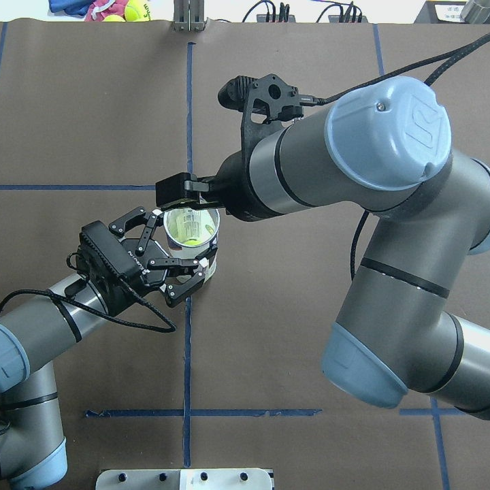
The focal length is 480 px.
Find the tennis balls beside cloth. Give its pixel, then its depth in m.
(135, 10), 1.116 m
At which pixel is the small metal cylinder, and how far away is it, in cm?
(476, 11), 107.9 cm
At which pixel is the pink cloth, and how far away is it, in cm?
(98, 10), 116.0 cm
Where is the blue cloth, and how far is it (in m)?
(78, 9), 1.180 m
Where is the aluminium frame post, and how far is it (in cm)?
(188, 15), 99.1 cm
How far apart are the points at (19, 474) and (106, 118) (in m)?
0.645
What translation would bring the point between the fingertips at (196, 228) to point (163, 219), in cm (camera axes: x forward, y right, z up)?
-3.0, -4.4, 1.1
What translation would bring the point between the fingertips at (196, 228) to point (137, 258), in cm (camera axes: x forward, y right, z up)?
-5.3, -7.8, -4.1
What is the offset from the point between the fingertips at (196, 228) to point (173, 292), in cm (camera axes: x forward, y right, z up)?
-7.2, -2.8, -8.5
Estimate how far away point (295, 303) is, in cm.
82.0
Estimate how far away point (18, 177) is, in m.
0.898
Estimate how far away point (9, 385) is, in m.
0.535
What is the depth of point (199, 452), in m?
0.736
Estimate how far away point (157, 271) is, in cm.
62.3
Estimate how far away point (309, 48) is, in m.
1.018
